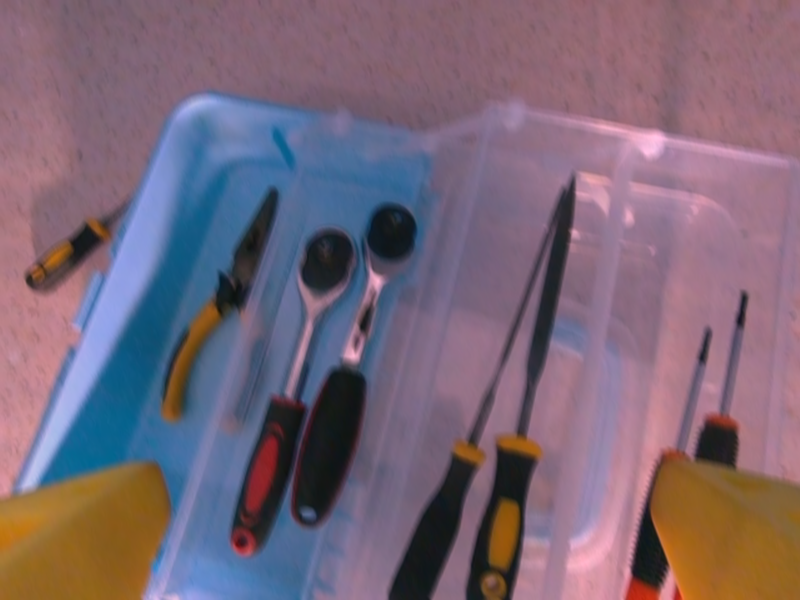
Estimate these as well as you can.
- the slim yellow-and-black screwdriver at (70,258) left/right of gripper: Left.
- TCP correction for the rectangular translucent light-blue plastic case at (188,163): Left by 13.3cm / up by 1.9cm.
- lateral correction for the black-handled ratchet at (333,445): Left.
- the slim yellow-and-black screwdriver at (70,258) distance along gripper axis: 24.0cm.
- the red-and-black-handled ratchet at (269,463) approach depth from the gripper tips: 8.9cm.
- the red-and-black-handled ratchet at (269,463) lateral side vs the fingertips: Left.
